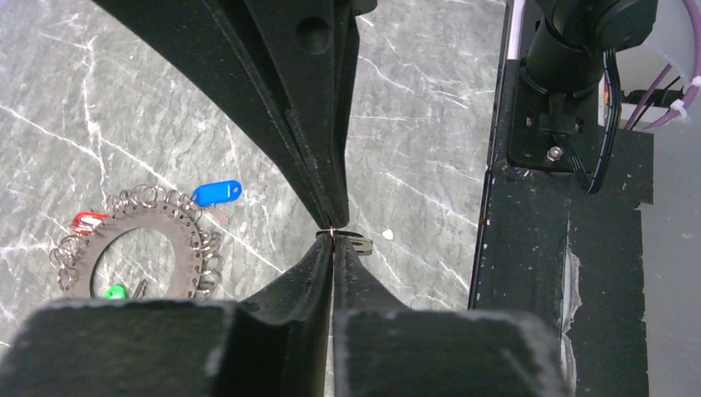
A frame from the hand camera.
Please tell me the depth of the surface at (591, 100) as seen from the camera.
The depth is 313 mm.
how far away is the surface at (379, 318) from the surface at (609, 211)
Around 322 mm.
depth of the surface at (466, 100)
The camera is 346 mm from the surface at (466, 100).
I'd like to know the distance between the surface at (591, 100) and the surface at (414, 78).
Looks like 161 mm.
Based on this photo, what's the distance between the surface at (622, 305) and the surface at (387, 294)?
Roughly 261 mm in a straight line.
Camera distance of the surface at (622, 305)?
257 mm, roughly.
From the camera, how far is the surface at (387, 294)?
Roughly 85 mm.
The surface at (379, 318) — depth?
The camera is 33 mm from the surface at (379, 318).
